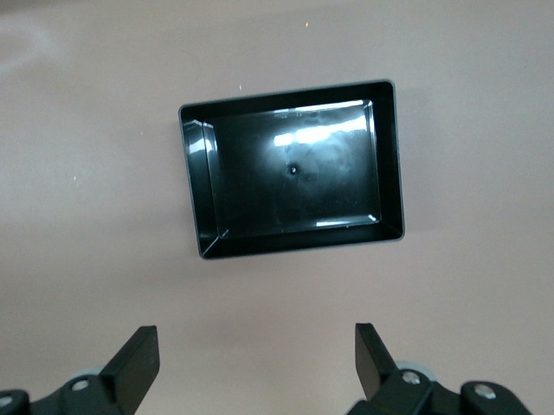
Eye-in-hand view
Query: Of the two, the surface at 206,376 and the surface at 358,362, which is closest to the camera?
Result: surface at 358,362
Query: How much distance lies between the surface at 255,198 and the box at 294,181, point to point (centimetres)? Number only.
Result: 7.7
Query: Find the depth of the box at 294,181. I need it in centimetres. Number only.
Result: 60.3
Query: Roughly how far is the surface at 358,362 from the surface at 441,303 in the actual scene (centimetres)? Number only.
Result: 55.9
